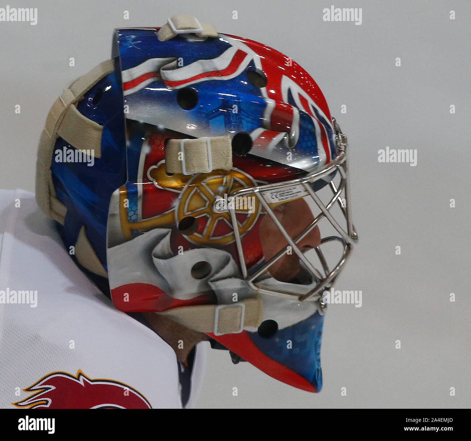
Question: Determine whether the goalie mask at column 205, row 191 is positioned at a distance of less than 31 centimetres from the camera.
Answer: No

Question: Give the depth of the metal face cage at column 324, row 213 relative to the camera. In centimeters, please. A rough figure will do. Write numbers in words.
Answer: Eighty-one centimetres

Question: The beige helmet strap at column 71, row 133 is how far from the camera? In centimeters, please. A rough figure will do. Write numbers in words.
Answer: Seventy-eight centimetres

Question: How far away from the viewer does the surface at column 233, row 156 sit? In centimeters, please. A rough figure will do. Write numbers in words.
Answer: Seventy-eight centimetres

Question: Not the pixel distance, the real one: how far is the beige helmet strap at column 71, row 133 from the metal face cage at column 324, row 213? In centimeters, please. A rough figure will do. Write numbers in words.
Answer: Twenty-three centimetres

